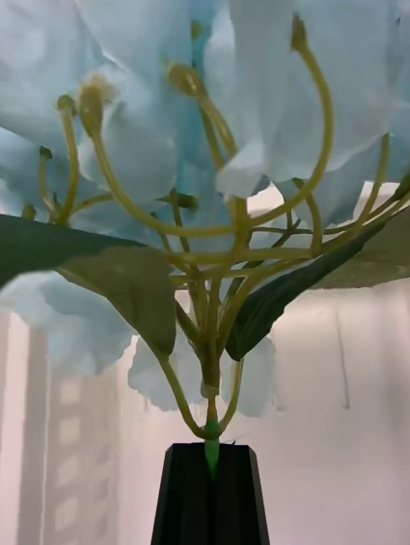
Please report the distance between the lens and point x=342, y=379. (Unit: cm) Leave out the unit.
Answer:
28.4
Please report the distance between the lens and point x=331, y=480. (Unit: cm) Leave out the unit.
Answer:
27.2
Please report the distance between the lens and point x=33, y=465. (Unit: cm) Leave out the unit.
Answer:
23.7
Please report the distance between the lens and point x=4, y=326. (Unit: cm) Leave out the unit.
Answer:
37.1
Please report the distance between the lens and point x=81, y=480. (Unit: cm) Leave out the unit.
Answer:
27.5
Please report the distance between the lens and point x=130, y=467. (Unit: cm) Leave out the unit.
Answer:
30.8
